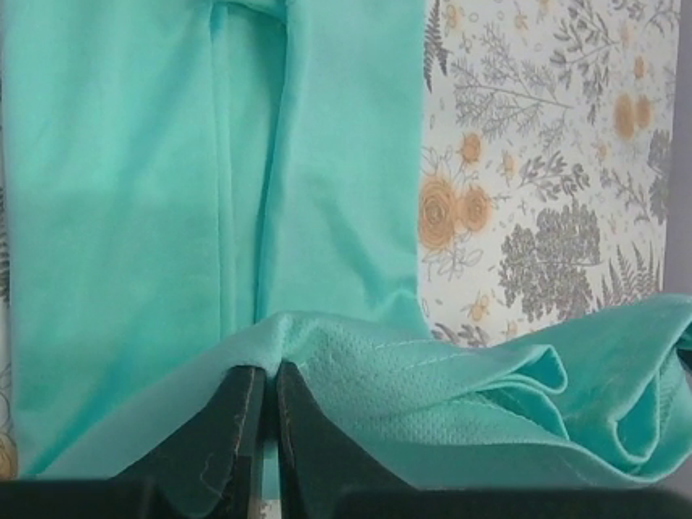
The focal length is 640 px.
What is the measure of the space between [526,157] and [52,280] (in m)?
0.348

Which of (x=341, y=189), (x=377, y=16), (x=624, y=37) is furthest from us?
(x=624, y=37)

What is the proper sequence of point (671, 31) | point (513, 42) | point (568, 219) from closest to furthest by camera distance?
point (513, 42)
point (568, 219)
point (671, 31)

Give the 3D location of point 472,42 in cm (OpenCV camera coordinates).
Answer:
(7.9, -13.7, 42.1)

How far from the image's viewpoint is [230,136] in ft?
0.932

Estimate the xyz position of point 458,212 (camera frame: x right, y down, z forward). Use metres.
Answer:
(0.070, -0.029, 0.414)

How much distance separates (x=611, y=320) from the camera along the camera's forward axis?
21.9 cm

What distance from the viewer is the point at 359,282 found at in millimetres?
342

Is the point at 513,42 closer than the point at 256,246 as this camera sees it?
No

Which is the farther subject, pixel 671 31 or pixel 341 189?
pixel 671 31

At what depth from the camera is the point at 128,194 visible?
24.9 cm

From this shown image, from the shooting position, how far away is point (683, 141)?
0.674m

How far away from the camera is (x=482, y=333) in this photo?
436mm

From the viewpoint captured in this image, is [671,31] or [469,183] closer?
[469,183]

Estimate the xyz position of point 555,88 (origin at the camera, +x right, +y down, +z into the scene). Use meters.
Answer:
(0.154, -0.127, 0.499)

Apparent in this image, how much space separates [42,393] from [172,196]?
0.094m

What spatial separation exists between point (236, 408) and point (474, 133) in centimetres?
35.1

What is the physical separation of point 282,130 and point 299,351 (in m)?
0.165

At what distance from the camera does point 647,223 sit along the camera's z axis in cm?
62.8

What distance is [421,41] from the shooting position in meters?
0.378

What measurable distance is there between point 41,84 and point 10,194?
0.139ft

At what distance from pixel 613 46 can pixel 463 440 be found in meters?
0.499

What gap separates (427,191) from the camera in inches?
15.40
